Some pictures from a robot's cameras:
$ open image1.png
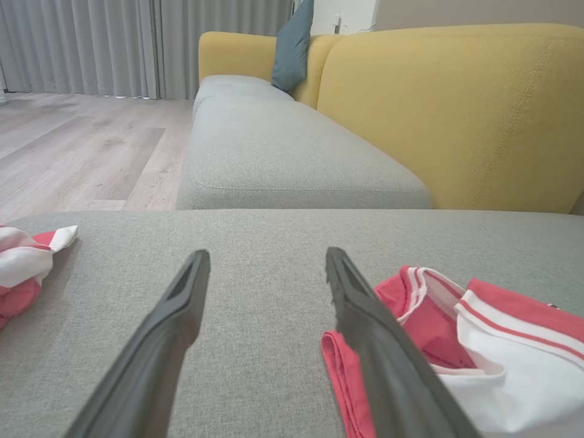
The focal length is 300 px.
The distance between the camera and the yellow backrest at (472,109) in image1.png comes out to 654 millimeters.
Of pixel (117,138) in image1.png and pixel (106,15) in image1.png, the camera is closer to pixel (117,138) in image1.png.
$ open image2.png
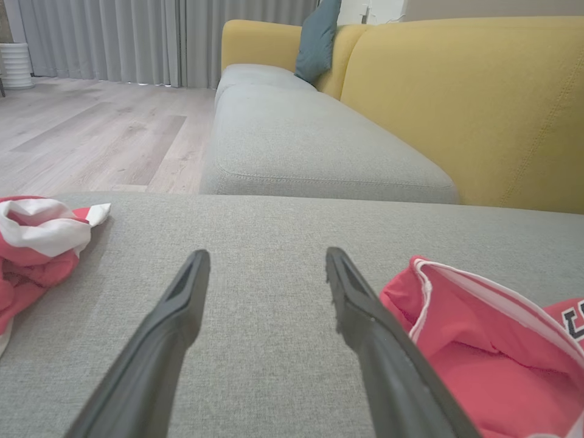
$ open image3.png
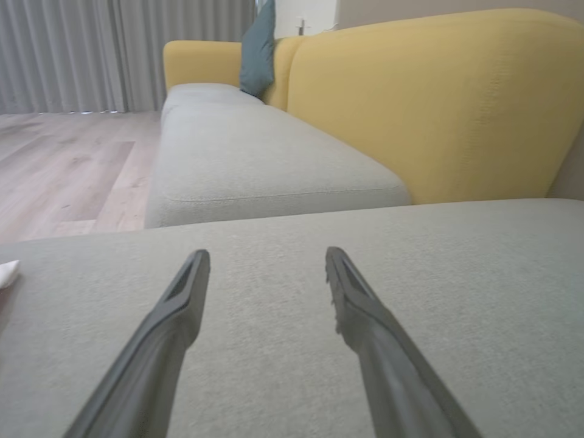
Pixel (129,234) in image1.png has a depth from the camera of 324 millimeters.
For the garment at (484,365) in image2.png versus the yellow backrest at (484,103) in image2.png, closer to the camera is the garment.
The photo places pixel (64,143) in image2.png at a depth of 1456 millimeters.
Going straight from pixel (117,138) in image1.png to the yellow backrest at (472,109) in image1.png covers 1943 millimeters.
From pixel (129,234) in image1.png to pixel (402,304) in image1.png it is 290 millimeters.
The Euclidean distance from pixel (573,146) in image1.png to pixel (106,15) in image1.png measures 3767 millimeters.
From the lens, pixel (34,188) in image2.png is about 1022 millimeters away.
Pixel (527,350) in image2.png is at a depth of 185 millimeters.
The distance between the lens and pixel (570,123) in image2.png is 561 millimeters.
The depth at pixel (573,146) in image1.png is 621 millimeters.
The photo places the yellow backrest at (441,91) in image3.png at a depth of 642 millimeters.
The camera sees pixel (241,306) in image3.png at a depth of 236 millimeters.
